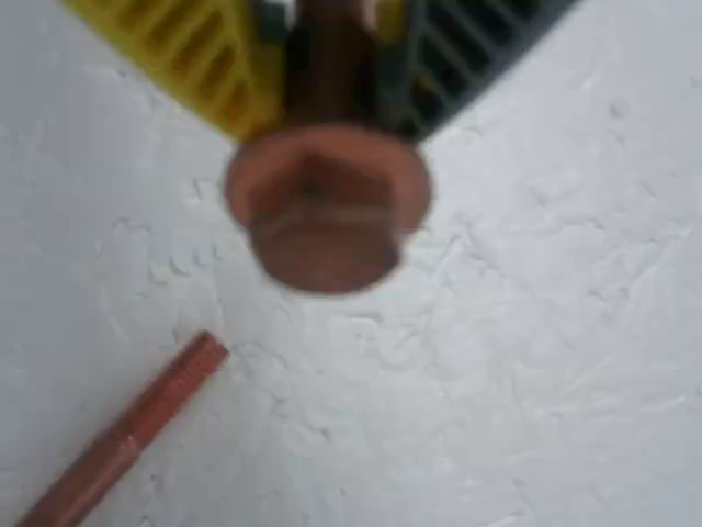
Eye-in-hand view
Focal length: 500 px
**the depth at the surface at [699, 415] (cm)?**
Estimated at 20.7 cm.

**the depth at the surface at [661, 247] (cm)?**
Estimated at 21.4 cm.

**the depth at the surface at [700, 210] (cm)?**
Estimated at 21.2 cm.

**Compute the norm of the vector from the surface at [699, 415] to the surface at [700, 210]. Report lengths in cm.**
Around 8.6 cm.

